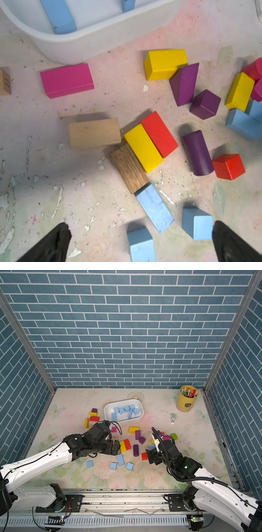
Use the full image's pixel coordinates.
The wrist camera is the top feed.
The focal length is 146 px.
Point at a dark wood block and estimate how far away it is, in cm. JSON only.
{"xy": [129, 168], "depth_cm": 19.4}
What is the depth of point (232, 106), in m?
0.247
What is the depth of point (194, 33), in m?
0.254
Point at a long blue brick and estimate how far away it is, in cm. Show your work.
Position in the image: (154, 208)
Endpoints: (142, 187), (167, 227)
Apparent size = √((167 − 142)² + (227 − 187)²) = 47 px
Actual size ≈ 6.3 cm
Depth = focal length × actual size / apparent size = 146 × 6.3 / 47 = 19.6 cm
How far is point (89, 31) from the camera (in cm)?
14.9
